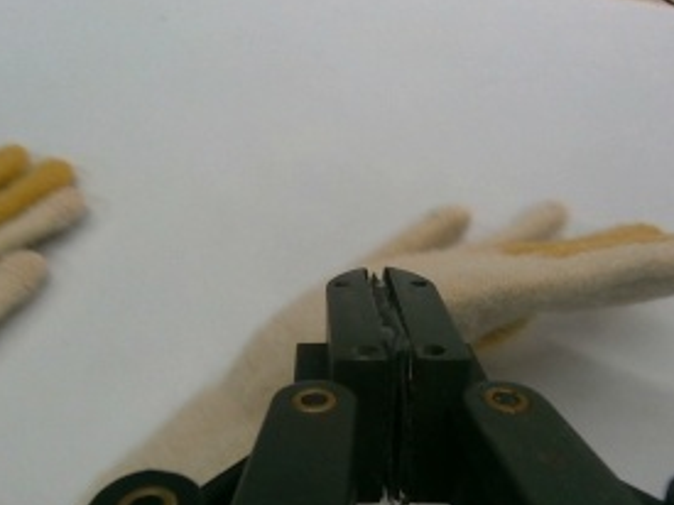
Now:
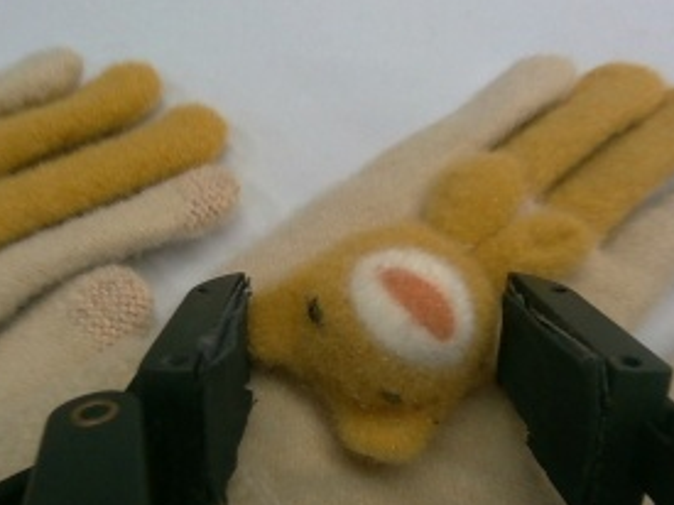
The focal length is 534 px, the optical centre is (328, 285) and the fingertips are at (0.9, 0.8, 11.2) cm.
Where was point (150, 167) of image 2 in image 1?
[29, 197]
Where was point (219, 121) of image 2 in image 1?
[65, 164]
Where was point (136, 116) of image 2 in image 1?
[15, 174]
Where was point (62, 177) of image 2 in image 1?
out of view
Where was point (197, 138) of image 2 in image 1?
[54, 176]
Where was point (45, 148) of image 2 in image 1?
out of view
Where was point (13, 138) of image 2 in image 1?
out of view
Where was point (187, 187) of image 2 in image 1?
[53, 202]
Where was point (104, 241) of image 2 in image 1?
[11, 240]
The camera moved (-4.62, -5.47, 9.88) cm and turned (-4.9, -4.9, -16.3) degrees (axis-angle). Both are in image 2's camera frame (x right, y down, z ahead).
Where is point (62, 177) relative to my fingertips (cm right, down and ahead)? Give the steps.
In image 1: out of view, so can't triangulate
Depth by eye: about 12.3 cm
Right of the camera = (x - centre x) * depth / focal length = (62 - 328) * 12.3 / 534 = -6.1 cm
Down from the camera = (y - centre y) * depth / focal length = (177 - 285) * 12.3 / 534 = -2.5 cm
Offset = (right, down, depth) - fingertips = (-6.1, -2.5, 12.3) - (0.9, 0.8, 11.2) = (-7.0, -3.3, 1.1) cm
Would closing now pinch that exact spot? no
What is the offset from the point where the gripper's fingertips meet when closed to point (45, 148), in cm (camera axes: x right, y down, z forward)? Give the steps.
In image 1: out of view, so can't triangulate
Depth by eye: about 13.0 cm
Right of the camera = (x - centre x) * depth / focal length = (45 - 328) * 13.0 / 534 = -6.9 cm
Down from the camera = (y - centre y) * depth / focal length = (148 - 285) * 13.0 / 534 = -3.3 cm
Offset = (right, down, depth) - fingertips = (-6.9, -3.3, 13.0) - (0.9, 0.8, 11.2) = (-7.8, -4.1, 1.8) cm
Would closing now pinch that exact spot? no
